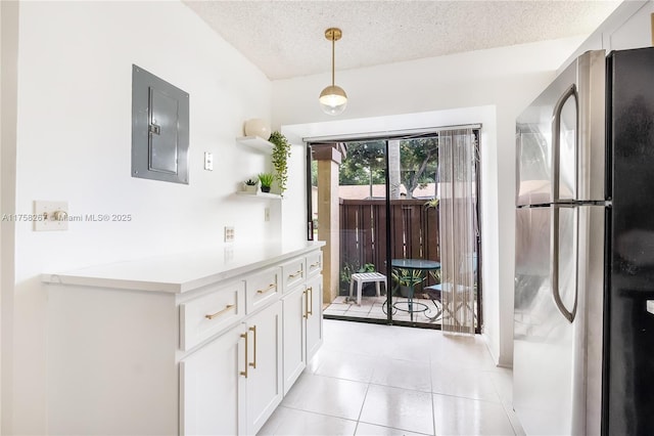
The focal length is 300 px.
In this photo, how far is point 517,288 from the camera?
64.6 inches

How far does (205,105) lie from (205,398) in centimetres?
174

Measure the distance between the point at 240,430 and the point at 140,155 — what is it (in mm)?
1408

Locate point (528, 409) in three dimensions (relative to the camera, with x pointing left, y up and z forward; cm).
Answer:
(-97, -92, 146)

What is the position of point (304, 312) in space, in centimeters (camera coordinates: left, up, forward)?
(16, -64, 205)

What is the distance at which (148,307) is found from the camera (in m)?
1.02

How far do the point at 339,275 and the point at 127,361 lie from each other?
2608 millimetres

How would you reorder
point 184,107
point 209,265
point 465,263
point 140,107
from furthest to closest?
point 465,263 > point 184,107 > point 140,107 > point 209,265

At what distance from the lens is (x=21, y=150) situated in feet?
3.63

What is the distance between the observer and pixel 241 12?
1.95 meters

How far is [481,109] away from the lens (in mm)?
2453

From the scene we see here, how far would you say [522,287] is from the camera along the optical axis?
1551mm

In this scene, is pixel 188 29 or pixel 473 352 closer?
pixel 188 29

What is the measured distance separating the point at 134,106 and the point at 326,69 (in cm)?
170

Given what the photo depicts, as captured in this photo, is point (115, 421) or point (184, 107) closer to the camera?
point (115, 421)

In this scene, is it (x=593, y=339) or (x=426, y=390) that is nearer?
(x=593, y=339)

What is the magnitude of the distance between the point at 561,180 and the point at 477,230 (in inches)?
75.2

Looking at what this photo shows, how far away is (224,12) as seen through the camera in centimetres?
195

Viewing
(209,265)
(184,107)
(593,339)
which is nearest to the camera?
(593,339)

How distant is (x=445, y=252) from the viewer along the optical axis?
295 cm

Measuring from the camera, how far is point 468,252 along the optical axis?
9.48 ft

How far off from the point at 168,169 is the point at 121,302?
90 cm

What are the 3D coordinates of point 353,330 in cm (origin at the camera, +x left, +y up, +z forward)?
(-26, -113, 306)
